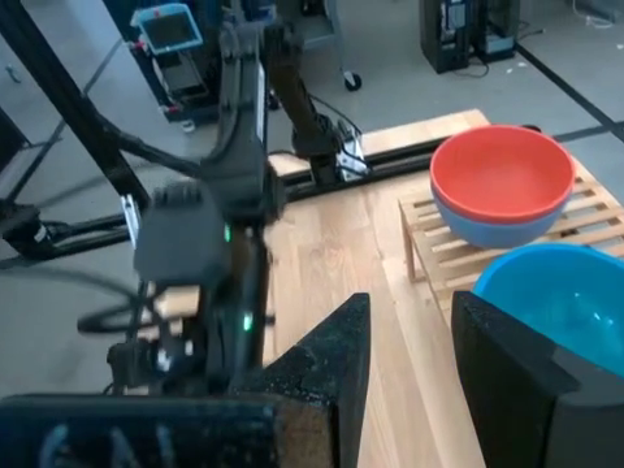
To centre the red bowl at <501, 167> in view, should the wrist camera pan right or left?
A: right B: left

A

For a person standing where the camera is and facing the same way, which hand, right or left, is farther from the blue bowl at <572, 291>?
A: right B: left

B

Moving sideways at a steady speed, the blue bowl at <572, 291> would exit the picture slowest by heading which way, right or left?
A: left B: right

A

